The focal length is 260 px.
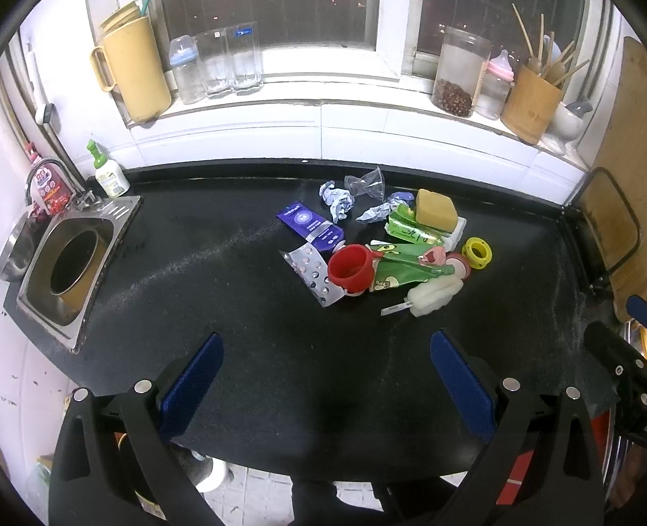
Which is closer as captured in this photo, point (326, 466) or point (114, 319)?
point (326, 466)

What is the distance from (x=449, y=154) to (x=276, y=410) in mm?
526

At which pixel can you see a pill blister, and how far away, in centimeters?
[313, 275], 39.4 centimeters

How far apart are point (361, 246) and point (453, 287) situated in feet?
0.483

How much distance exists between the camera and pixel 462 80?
0.304m

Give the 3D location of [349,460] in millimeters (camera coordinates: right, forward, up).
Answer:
(33, 259, -256)

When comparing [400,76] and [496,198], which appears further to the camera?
[496,198]

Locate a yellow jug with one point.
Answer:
(134, 73)

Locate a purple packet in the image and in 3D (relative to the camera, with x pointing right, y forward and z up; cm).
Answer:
(309, 225), at (-2.4, 43.0, 6.3)

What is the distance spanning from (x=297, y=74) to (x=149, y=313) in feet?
1.715

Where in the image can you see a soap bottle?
(109,177)

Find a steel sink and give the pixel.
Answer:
(69, 267)

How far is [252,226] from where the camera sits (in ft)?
1.474

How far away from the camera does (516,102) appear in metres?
0.304

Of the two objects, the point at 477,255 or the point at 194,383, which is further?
the point at 477,255

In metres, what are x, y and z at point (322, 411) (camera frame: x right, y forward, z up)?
(-0.001, 0.295, -0.195)

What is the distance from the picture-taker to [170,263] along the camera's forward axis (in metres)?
0.411

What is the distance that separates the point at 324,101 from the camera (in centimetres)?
37.5

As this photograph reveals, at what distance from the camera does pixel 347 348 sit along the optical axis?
0.340 meters

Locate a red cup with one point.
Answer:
(351, 268)

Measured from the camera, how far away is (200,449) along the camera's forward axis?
256 mm

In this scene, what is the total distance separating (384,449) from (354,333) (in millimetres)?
172

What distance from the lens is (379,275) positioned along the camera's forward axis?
0.378 m
